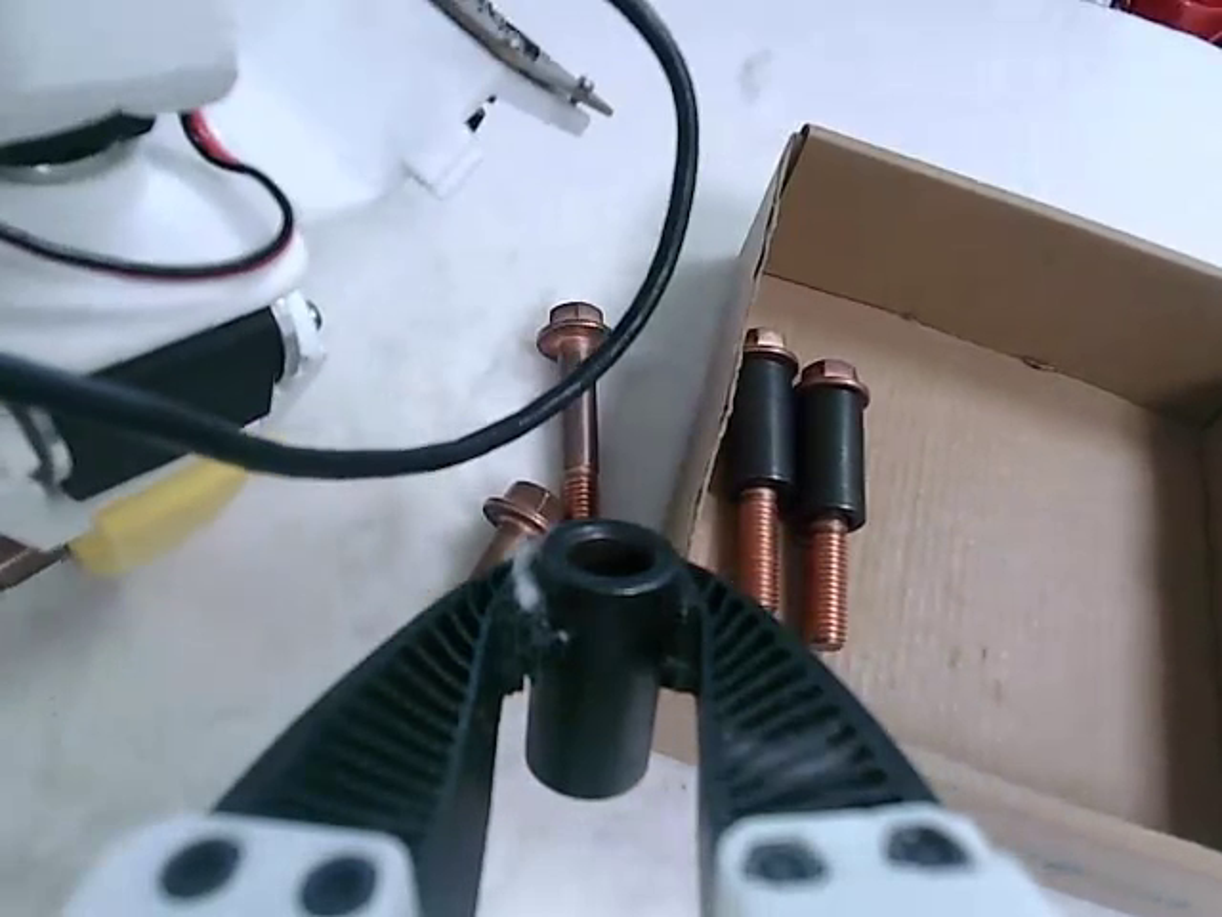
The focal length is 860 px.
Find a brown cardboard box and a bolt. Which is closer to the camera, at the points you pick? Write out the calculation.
Brown cardboard box: at (1033, 348), depth ≈ 25.5 cm
Bolt: at (833, 400), depth ≈ 21.9 cm
Compare the depths: 21.9 < 25.5
Closer to the camera: bolt
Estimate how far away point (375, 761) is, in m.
0.089
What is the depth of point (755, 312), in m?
0.251
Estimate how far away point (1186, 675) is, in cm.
21.9
